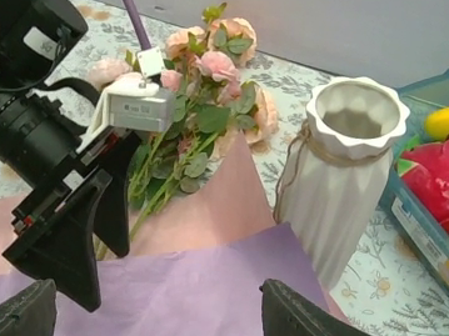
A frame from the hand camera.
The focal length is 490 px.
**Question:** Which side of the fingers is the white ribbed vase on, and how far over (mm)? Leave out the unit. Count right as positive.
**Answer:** 127

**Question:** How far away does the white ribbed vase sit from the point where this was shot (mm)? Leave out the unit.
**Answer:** 364

